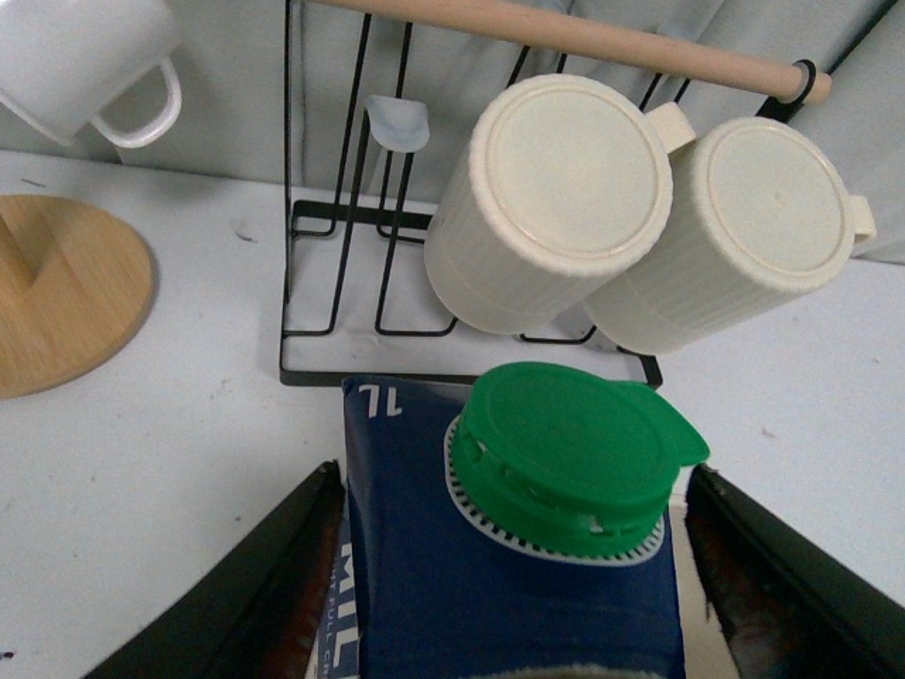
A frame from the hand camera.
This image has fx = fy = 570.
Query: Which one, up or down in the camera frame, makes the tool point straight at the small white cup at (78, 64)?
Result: up
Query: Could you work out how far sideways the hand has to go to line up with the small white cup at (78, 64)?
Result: 14.2 centimetres to the left
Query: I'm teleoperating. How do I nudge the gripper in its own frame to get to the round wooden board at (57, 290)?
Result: 20.3 centimetres to the left, 4.4 centimetres down, 17.5 centimetres forward
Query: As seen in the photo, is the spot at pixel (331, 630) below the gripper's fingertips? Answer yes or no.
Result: yes
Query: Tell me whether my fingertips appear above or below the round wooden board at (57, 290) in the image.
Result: below
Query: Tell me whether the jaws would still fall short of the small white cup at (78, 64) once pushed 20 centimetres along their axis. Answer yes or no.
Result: no
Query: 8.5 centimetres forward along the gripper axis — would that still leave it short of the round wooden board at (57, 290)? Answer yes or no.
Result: yes
